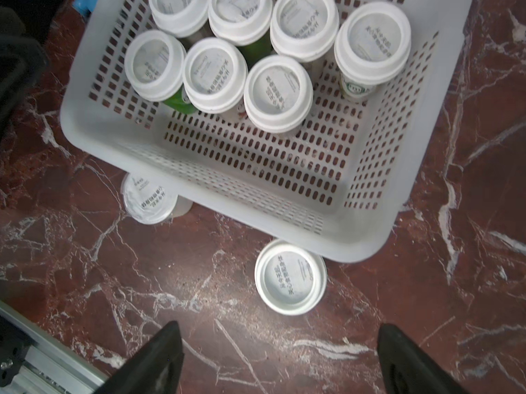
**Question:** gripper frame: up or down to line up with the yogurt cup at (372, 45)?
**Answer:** up

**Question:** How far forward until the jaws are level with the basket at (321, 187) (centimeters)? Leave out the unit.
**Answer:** 21.4

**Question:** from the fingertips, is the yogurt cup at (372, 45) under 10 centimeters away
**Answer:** No

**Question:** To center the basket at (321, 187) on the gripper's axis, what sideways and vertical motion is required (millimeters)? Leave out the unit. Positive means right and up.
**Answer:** (+54, -29)

